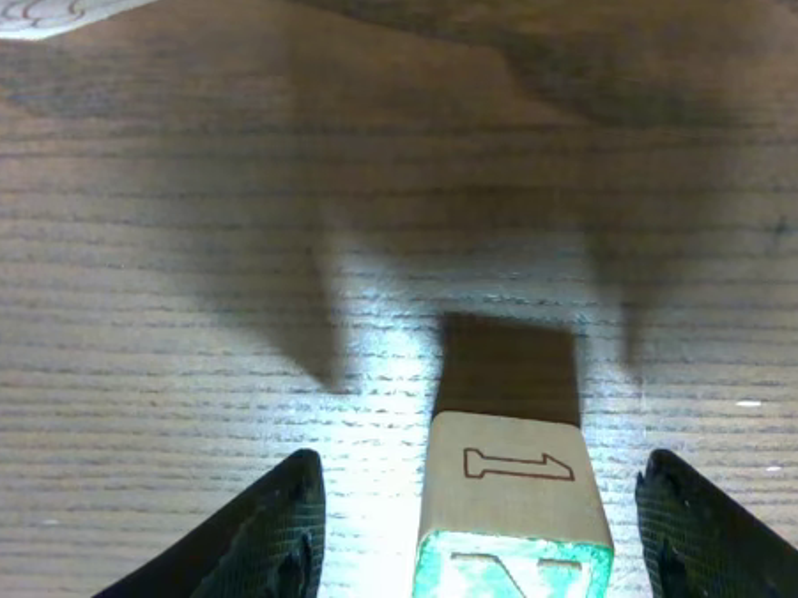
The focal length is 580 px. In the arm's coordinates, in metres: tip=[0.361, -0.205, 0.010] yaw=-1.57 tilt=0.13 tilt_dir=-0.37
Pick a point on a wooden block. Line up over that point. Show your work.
Wooden block: pixel (514, 536)
Spot straight below the gripper: (470, 483)
Gap right in the picture ~ 0.006 m
Gap up in the picture ~ -0.001 m
Picture right, in the arm's axes = (cos(yaw), sin(yaw)) = (cos(-1.57), sin(-1.57)) = (0.001, -1.000)
Picture up, in the arm's axes = (-sin(yaw), cos(yaw)) = (1.000, 0.001)
Move = gap right * picture right + gap up * picture up = 0.006 * (0.001, -1.000) + (-0.001) * (1.000, 0.001) = (-0.001, -0.006) m
New position = tip + move = (0.361, -0.205) + (-0.001, -0.006) = (0.360, -0.211) m
Length of the move = sqrt((-0.001)**2 + (-0.006)**2) = 0.006 m
Lined up already (within 0.02 m)? 0.006 < 0.02, so yes
